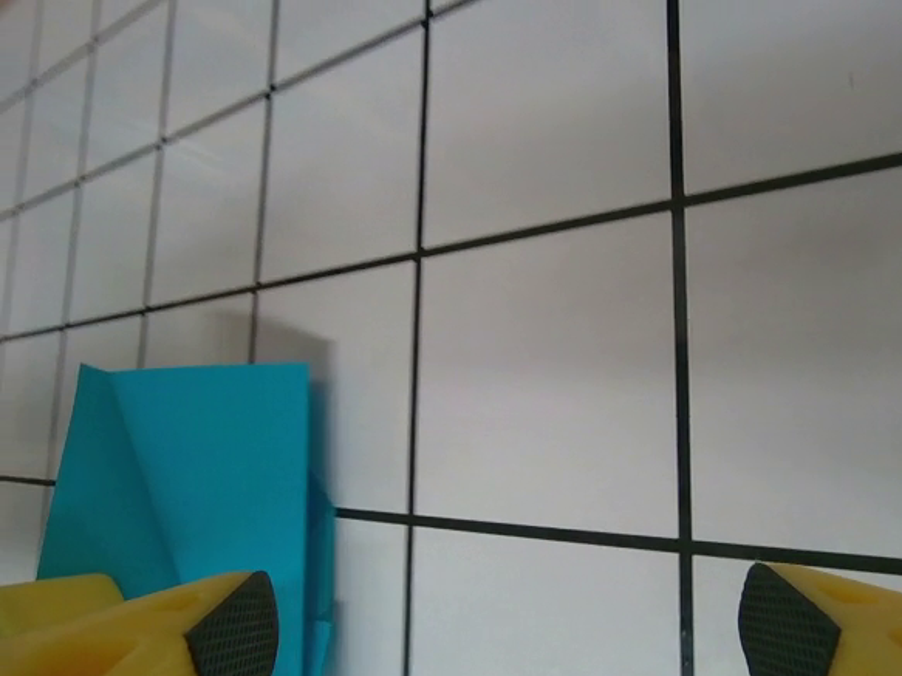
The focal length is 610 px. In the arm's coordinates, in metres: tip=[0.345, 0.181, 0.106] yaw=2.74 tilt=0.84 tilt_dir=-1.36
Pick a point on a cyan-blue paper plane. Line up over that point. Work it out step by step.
Cyan-blue paper plane: at (183, 484)
Spot straight below the gripper: (688, 550)
Offset right in the image ≈ -0.186 m
Offset up in the image ≈ 0.021 m
Image right, in the arm's axes = (cos(yaw), sin(yaw)) = (cos(2.74), sin(2.74)) = (-0.920, 0.391)
Image up, in the arm's axes = (-sin(yaw), cos(yaw)) = (-0.391, -0.920)
Move = offset right × image right + offset up × image up = -0.186 × (-0.920, 0.391) + 0.021 × (-0.391, -0.920) = (0.163, -0.092) m
Goal = tip + move = (0.345, 0.181) + (0.163, -0.092) = (0.508, 0.089) m
Distance to move = √(0.163² + (-0.092)²) = 0.187 m
Lined up to begin with (within 0.02 m)? 0.187 ≥ 0.02, so no
